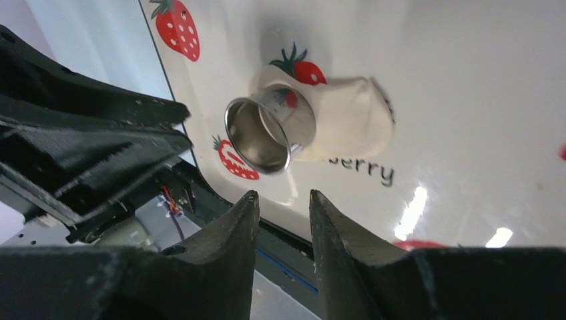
The estimated depth of point (462, 108) from the camera is 0.145 m.
The Euclidean distance from point (440, 187) to point (30, 143) measures 0.235 m.
Point (514, 131) appears at a camera distance of 0.136 m.
The range from the camera to point (229, 171) is 0.334 m.
distance from point (116, 102) to point (514, 131) is roughly 0.236 m
